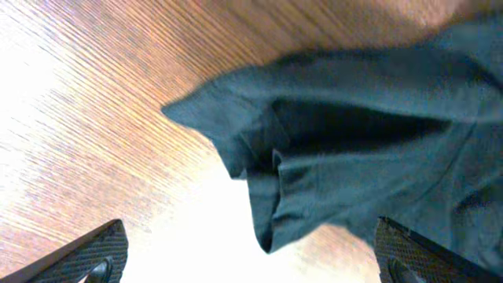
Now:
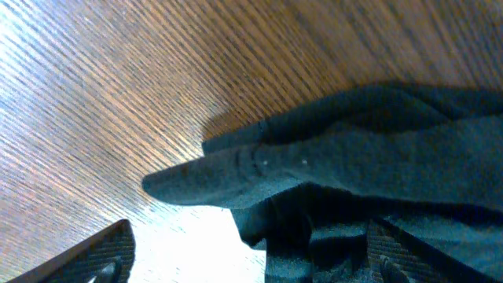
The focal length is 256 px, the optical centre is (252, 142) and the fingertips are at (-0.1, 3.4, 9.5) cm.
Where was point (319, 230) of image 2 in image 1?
[287, 161]
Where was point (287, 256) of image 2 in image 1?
[261, 178]
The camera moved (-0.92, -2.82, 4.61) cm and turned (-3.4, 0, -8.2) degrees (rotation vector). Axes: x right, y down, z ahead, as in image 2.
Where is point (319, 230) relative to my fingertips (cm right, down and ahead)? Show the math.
In image 1: (287, 161)
Lens distortion: small
Corrected for the turn = (287, 161) rotated by (3.4, 0, 8.2) degrees = (285, 151)
Disparity in y = 151 - 230 = -79 px
Pixels from centre = 151 - 142 = 9 px
Depth = (focal length * move down - pixels from centre * move ahead) / disparity = (256 * (-2.82) - 9 * 4.61) / (-79) = (-721.92 - 41.49) / (-79) = -763.41 / (-79) = 9.7 cm
Right of the camera = (x - centre x) * depth / focal length = (319 - 252) * 9.7 / 256 = 2.5 cm
Down from the camera = (y - centre y) * depth / focal length = (230 - 142) * 9.7 / 256 = 3.3 cm
From the fingertips = (right, down, depth) - fingertips = (2.5, 3.3, 9.7) - (-0.1, 3.4, 9.5) = (2.6, -0.1, 0.2) cm
Between the fingers? maybe
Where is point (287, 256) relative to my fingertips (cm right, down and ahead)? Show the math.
In image 1: (261, 178)
Lens distortion: small
Corrected for the turn = (261, 178) rotated by (3.4, 0, 8.2) degrees = (257, 164)
Disparity in y = 164 - 256 = -92 px
Pixels from centre = 164 - 142 = 22 px
Depth = (focal length * move down - pixels from centre * move ahead) / disparity = (256 * (-2.82) - 22 * 4.61) / (-92) = (-721.92 - 101.42) / (-92) = -823.34 / (-92) = 8.9 cm
Right of the camera = (x - centre x) * depth / focal length = (287 - 252) * 8.9 / 256 = 1.2 cm
Down from the camera = (y - centre y) * depth / focal length = (256 - 142) * 8.9 / 256 = 4.0 cm
From the fingertips = (right, down, depth) - fingertips = (1.2, 4.0, 8.9) - (-0.1, 3.4, 9.5) = (1.3, 0.6, -0.6) cm
Between the fingers? yes
